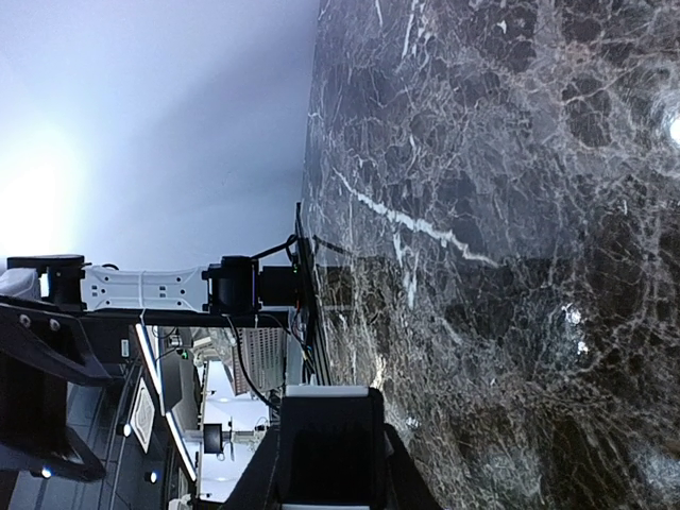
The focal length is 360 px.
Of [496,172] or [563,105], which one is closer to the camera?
[563,105]

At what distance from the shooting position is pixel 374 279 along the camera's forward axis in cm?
23.3

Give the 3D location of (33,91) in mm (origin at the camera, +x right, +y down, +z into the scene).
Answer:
(-568, -315, 487)

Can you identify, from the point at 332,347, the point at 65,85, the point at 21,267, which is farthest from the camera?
the point at 65,85

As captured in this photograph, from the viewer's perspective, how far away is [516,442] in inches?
3.50

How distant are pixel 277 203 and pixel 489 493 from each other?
655mm

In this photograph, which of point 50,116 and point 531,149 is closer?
point 531,149

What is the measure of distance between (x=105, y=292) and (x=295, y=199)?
1.295 feet

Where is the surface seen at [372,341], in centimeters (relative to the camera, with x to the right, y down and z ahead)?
(2.8, 5.6, 23.5)

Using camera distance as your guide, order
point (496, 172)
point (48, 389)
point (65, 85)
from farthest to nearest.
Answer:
point (65, 85), point (48, 389), point (496, 172)

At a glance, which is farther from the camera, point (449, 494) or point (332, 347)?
point (332, 347)

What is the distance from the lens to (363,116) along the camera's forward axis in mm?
253

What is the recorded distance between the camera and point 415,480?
65 millimetres

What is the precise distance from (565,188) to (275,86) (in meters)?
0.590

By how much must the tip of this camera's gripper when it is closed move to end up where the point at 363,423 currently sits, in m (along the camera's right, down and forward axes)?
(0.007, -0.016, -0.021)

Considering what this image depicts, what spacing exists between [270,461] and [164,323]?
0.836 m

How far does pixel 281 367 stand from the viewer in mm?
1041

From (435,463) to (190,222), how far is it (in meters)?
0.678

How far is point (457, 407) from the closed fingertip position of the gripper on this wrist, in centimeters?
5.8

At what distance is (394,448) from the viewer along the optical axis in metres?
0.077

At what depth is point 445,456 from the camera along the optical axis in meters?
0.129

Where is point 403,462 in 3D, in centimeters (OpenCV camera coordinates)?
(1.6, 4.6, 7.1)

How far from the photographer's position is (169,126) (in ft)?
1.936

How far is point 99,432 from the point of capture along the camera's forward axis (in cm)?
318.5

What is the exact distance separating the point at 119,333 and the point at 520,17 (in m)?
1.127

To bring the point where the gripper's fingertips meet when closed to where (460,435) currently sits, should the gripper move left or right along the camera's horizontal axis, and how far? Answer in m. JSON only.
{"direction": "right", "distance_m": 0.049}

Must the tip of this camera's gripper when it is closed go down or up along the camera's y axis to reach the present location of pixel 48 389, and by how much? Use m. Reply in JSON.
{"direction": "down", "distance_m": 0.029}
